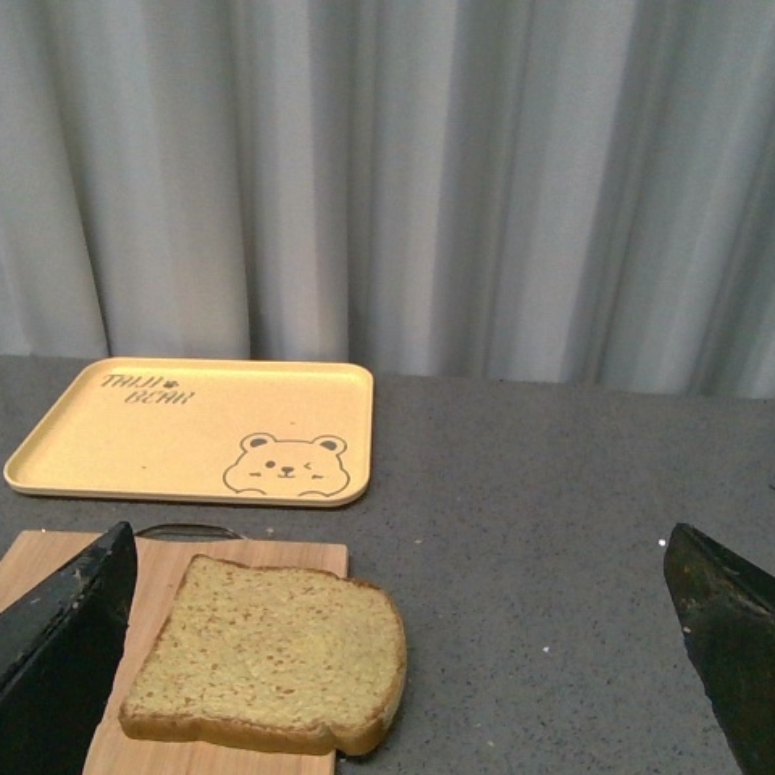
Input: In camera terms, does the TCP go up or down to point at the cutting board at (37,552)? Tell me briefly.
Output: Down from the camera's view.
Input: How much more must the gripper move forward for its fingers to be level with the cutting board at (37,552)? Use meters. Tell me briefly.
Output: Around 0.259 m to go.
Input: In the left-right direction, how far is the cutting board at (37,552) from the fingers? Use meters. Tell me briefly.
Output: Estimate: 0.219 m left.
